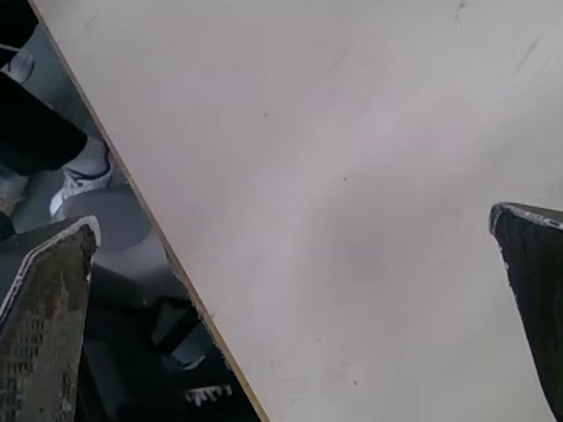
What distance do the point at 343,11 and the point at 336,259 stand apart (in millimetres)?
85

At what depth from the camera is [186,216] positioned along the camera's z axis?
22.2 centimetres

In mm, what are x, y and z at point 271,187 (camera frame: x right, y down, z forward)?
(-4, -7, 203)

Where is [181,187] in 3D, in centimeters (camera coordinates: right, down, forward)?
(-3.7, -0.8, 22.8)

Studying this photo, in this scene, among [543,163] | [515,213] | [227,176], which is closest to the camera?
[515,213]

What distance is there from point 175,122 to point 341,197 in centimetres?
8.5

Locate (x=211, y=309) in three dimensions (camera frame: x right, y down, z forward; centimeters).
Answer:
(-2.2, 3.1, 19.9)

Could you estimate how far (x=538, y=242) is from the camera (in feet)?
0.302

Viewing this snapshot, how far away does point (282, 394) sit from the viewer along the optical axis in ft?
0.579

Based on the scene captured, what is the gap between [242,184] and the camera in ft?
0.695

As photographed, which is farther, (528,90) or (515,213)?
(528,90)

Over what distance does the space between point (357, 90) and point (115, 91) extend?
11.7cm

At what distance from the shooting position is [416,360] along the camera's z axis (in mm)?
159

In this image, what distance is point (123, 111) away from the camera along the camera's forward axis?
10.15 inches

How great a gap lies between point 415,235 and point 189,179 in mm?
92

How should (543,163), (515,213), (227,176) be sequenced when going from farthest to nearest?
(227,176) → (543,163) → (515,213)

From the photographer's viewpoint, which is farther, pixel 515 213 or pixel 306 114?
pixel 306 114

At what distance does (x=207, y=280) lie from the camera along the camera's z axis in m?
0.206

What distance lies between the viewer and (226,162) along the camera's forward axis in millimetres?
219

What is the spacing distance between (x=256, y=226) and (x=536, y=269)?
0.119 metres

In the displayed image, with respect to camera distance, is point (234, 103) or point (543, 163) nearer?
point (543, 163)

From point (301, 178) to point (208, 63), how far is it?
0.234 ft

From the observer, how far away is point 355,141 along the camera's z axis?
0.190 meters
